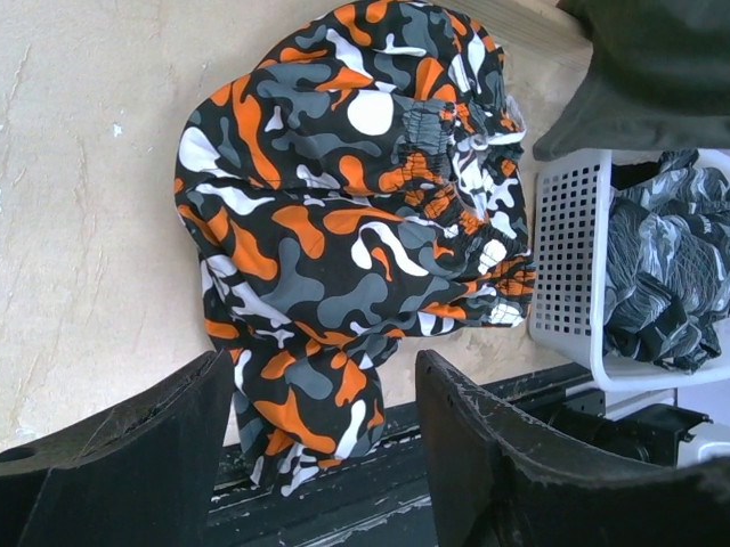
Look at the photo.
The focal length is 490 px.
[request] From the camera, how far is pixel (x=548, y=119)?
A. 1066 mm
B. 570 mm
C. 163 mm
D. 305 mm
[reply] B.
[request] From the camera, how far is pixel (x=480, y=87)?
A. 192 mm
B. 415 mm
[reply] B.
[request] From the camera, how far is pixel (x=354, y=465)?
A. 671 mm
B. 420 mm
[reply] B.
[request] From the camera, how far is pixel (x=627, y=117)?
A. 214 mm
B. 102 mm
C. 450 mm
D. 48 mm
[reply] C.
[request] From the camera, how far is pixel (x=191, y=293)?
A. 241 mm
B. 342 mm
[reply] B.
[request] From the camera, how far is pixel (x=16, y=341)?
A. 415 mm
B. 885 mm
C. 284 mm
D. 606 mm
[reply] C.
